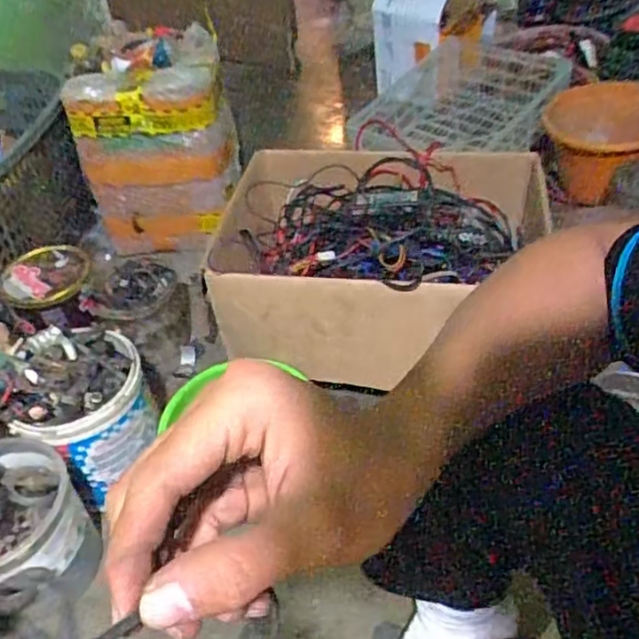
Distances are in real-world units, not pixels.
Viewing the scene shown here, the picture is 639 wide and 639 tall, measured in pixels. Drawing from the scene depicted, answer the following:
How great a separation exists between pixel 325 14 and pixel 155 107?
1119 millimetres

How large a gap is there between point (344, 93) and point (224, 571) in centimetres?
178.4

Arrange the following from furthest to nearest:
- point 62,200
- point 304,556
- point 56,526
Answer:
point 62,200 > point 56,526 > point 304,556

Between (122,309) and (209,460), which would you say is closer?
(209,460)

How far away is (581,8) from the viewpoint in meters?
1.622

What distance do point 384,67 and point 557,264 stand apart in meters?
1.368

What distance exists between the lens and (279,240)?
1007mm

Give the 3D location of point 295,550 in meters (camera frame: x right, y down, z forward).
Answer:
(-0.007, 0.070, 0.197)

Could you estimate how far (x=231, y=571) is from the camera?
18.9cm

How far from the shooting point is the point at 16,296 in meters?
1.050

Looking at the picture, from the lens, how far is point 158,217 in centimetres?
129.3

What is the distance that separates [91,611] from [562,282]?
2.543ft

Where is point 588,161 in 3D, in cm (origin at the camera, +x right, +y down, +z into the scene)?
(46.0, -27.0, 110.4)

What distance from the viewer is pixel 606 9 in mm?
1623

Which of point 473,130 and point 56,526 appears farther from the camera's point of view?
point 473,130

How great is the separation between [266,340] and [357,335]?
0.131 m

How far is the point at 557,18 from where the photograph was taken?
1.640 metres

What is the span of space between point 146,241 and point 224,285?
491 millimetres

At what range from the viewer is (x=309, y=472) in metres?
0.213

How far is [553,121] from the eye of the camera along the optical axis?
123.3 cm

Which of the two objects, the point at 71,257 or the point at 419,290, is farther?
the point at 71,257

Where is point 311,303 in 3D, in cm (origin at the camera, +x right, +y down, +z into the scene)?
(-1.2, -2.1, 89.0)

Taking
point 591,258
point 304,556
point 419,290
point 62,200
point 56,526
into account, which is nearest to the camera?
point 304,556
